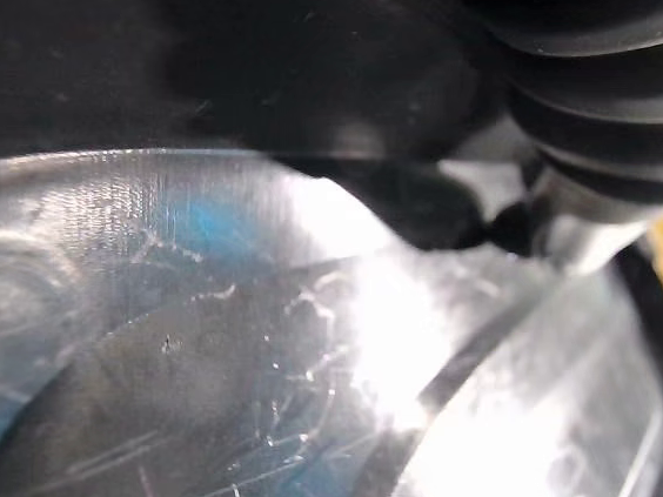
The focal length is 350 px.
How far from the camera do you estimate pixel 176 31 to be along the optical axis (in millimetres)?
63

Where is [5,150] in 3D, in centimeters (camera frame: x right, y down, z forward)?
(-6.0, -1.8, 7.0)

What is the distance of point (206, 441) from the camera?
0.269 feet

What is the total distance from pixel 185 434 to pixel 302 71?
82mm

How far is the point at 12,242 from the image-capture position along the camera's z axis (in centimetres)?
7.5

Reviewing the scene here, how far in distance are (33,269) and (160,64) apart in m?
0.05

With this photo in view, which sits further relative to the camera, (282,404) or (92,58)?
(282,404)

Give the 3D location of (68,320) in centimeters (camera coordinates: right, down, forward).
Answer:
(-5.5, 1.5, 8.0)

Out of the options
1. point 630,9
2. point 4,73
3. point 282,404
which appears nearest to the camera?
point 630,9

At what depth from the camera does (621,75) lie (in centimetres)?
5.0

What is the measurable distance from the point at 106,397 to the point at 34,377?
0.01m

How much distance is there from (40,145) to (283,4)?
0.05 meters

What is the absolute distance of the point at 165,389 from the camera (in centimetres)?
8.3

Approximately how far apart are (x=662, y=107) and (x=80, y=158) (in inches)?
4.15

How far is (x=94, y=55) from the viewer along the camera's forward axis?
6.4 centimetres

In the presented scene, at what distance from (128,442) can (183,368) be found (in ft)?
0.06

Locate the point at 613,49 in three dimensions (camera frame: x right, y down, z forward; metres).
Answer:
(0.037, -0.026, 0.044)

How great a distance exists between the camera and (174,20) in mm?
62

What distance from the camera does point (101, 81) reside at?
6.8 cm

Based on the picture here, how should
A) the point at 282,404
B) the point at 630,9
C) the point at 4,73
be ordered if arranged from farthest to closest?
the point at 282,404
the point at 4,73
the point at 630,9

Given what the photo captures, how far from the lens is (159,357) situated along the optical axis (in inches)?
3.32

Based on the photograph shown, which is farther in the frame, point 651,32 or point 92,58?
point 92,58
